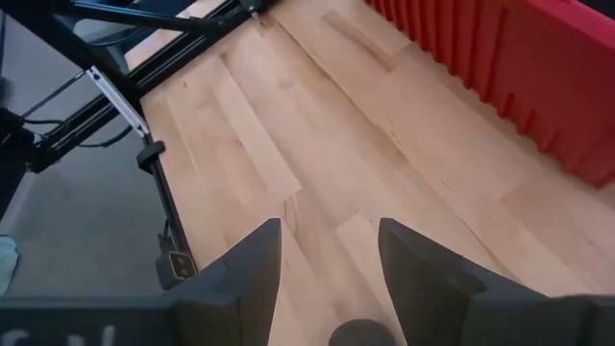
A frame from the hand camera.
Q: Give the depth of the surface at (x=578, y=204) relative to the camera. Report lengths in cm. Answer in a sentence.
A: It's about 33.6 cm away.
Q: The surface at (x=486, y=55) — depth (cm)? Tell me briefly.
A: Looks like 34.9 cm.
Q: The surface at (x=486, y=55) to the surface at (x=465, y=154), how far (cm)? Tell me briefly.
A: Approximately 11.9 cm.
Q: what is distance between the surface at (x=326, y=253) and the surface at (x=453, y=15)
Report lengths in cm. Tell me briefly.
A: approx 32.2 cm
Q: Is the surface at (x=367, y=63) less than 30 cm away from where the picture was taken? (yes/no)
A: no
